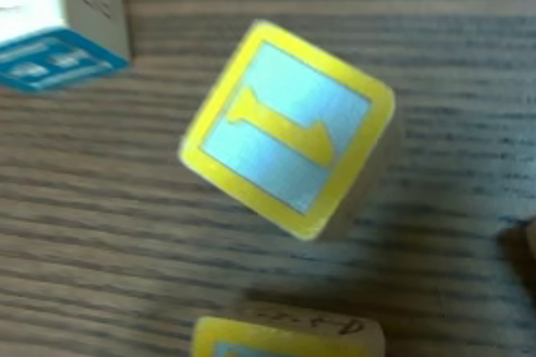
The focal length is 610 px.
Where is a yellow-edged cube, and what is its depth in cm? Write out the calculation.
Position in the image: (292, 139)
Opposite edges: (250, 208), (340, 62)
Size in pixels = √((340 − 250)² + (208 − 62)²) = 172 px
Real size ≈ 3.0 cm
Depth = focal length × real size / size in pixels = 610 × 3.0 / 172 = 10.6 cm
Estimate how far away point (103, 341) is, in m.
0.14
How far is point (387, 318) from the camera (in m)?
0.13
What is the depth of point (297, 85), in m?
0.11
